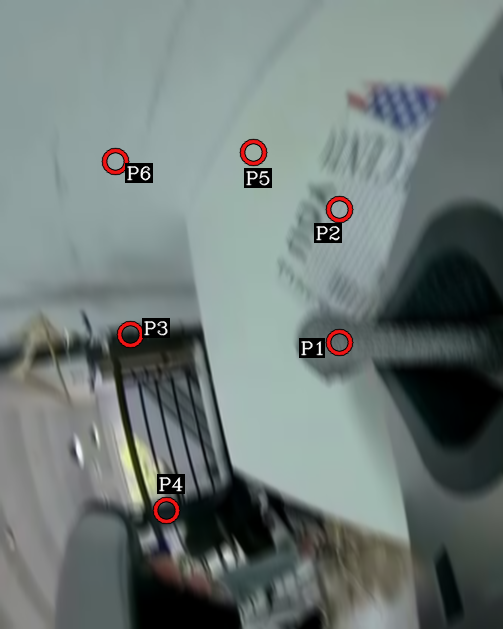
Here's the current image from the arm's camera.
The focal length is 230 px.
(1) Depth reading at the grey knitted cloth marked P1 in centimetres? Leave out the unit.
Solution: 9.5
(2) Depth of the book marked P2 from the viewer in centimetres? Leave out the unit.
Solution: 18.1
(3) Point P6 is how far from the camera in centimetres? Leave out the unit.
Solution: 35.9
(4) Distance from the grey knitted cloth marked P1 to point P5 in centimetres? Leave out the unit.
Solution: 31.0
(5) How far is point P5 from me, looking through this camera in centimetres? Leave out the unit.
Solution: 29.1
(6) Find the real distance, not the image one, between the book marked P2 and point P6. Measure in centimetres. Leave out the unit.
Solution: 41.8
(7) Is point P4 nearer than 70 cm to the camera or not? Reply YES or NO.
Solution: NO
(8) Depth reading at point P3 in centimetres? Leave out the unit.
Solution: 72.8
